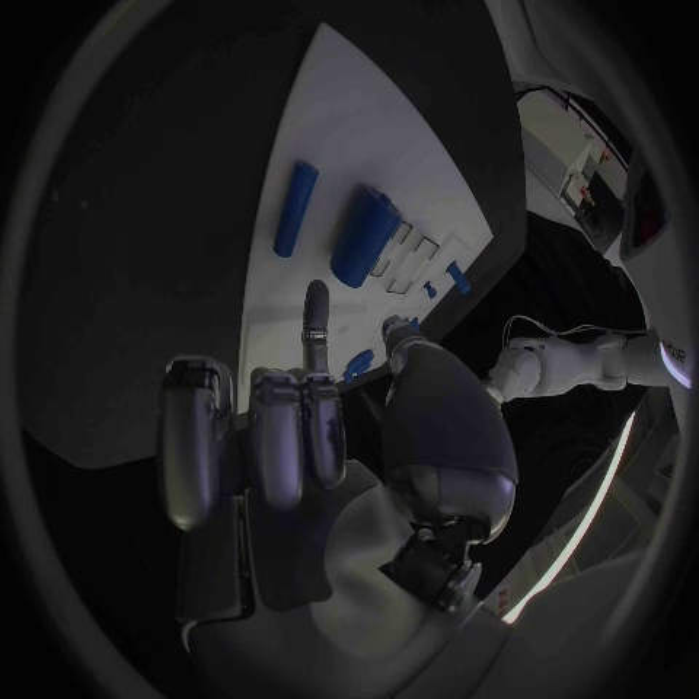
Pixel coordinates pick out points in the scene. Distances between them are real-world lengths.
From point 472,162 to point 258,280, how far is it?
237mm

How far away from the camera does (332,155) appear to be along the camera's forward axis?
10.1cm

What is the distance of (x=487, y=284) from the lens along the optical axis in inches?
20.71

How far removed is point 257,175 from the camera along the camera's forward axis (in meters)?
0.092

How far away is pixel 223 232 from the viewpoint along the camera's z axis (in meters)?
0.106

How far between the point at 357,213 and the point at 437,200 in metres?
0.111

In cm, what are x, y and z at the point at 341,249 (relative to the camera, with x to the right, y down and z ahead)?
(-0.2, -6.1, 14.3)

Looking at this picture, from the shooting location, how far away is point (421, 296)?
321mm

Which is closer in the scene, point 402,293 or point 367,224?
point 367,224

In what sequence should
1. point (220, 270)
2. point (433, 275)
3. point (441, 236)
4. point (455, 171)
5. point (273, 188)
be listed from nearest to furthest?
1. point (273, 188)
2. point (220, 270)
3. point (455, 171)
4. point (441, 236)
5. point (433, 275)

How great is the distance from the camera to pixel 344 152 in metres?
0.103

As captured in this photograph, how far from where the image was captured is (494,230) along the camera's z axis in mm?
281

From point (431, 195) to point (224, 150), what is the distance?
0.181 meters

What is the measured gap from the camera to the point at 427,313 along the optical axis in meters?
0.421

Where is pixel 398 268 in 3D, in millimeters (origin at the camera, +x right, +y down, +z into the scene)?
(60, -71, 205)

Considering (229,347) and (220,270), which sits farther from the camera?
(229,347)

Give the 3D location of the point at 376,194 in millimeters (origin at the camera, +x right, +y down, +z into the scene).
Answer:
(23, -89, 123)

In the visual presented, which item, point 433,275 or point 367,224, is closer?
point 367,224

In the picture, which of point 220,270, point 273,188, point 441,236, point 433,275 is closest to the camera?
point 273,188

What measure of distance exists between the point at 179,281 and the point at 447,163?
0.242 metres

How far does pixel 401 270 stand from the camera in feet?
0.680

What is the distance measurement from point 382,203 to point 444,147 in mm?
90

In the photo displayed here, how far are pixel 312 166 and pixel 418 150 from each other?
0.091m
